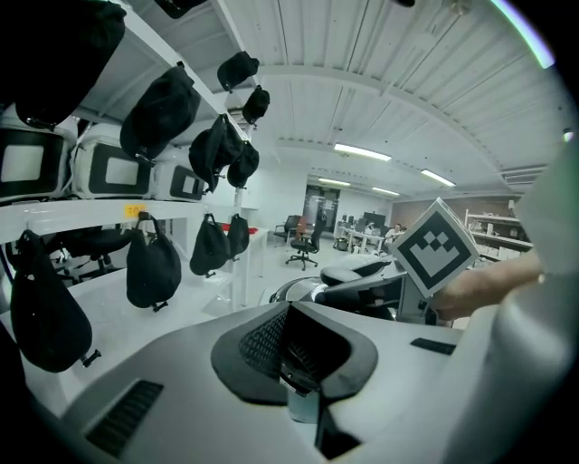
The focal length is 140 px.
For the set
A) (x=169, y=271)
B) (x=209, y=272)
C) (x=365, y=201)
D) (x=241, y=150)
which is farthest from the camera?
(x=365, y=201)

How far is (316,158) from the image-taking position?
12.525 ft

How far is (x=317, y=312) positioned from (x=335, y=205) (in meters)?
5.044

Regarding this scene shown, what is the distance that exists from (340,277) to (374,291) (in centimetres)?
6.4

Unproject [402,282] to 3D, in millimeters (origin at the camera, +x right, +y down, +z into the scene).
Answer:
(112, 48, 107)

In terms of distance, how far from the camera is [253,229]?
5.414 feet

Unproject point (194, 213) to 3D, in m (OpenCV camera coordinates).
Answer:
(-0.329, -0.073, 0.430)

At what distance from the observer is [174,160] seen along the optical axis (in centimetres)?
45.6

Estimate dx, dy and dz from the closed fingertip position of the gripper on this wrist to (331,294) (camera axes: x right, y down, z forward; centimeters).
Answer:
(5.5, 3.3, 7.2)

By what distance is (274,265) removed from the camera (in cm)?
259.9

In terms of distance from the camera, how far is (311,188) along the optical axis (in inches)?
183.07

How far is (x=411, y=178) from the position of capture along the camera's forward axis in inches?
129.04

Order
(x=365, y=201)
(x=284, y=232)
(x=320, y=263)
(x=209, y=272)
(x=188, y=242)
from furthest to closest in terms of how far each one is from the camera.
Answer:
(x=365, y=201) → (x=284, y=232) → (x=320, y=263) → (x=188, y=242) → (x=209, y=272)

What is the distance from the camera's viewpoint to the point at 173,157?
1.479 feet

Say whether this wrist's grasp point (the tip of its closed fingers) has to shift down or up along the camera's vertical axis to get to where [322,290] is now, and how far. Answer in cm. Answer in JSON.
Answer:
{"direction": "down", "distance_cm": 4.0}

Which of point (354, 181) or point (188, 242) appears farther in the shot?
point (354, 181)

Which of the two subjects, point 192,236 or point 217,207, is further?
point 192,236

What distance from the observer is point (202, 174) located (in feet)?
1.334

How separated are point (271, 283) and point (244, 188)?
1.568 meters

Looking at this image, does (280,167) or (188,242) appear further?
(280,167)

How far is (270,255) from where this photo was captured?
3212 mm

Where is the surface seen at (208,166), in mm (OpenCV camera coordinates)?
(-260, -222, 387)

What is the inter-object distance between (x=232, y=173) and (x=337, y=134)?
286.8 cm

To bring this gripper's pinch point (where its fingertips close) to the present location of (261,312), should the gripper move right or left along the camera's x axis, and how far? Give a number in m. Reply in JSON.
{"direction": "left", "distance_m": 0.026}

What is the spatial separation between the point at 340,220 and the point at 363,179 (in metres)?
1.699

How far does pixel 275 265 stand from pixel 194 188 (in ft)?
7.135

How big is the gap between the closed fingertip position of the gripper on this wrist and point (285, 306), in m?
0.018
